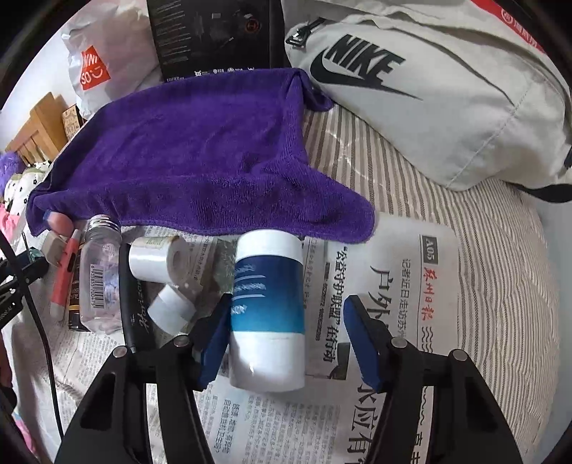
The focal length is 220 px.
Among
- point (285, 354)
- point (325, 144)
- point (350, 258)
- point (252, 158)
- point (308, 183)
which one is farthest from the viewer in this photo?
point (325, 144)

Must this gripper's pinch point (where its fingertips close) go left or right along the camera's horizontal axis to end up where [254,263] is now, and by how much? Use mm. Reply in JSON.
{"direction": "left", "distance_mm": 18}

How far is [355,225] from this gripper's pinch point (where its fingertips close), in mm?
62

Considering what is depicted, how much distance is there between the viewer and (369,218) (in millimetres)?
132

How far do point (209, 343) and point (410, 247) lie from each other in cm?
13.3

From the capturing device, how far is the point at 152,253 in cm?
10.6

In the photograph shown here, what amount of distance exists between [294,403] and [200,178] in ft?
0.454

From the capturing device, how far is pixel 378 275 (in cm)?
12.9

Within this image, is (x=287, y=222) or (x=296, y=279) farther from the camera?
(x=287, y=222)

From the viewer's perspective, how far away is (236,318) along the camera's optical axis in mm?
94

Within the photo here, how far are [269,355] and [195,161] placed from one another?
166mm

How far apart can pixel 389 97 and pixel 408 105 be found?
2.1cm

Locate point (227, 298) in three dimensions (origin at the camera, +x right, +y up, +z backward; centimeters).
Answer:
(-3.2, -2.8, -10.5)

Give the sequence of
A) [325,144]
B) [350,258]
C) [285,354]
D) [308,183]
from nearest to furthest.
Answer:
[285,354]
[308,183]
[350,258]
[325,144]

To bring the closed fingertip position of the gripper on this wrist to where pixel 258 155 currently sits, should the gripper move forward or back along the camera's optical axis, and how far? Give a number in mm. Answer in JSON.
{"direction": "forward", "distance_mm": 42}

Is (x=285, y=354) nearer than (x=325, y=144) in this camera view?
Yes

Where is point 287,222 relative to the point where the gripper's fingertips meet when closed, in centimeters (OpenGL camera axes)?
(-0.3, 4.9, -0.8)

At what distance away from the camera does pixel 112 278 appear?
125 millimetres

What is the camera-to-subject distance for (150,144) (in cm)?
19.0

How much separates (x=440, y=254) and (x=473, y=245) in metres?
0.059

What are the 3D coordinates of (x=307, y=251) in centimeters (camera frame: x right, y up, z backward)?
(1.0, -0.5, -13.8)

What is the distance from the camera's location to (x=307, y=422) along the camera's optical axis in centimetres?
9.0

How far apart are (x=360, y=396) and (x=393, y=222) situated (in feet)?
0.382

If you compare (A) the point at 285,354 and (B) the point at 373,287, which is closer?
(A) the point at 285,354

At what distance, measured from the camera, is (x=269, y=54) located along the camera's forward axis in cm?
23.6

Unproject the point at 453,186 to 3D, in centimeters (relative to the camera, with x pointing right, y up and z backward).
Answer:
(16.1, 5.6, -16.9)

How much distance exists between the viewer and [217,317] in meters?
0.090
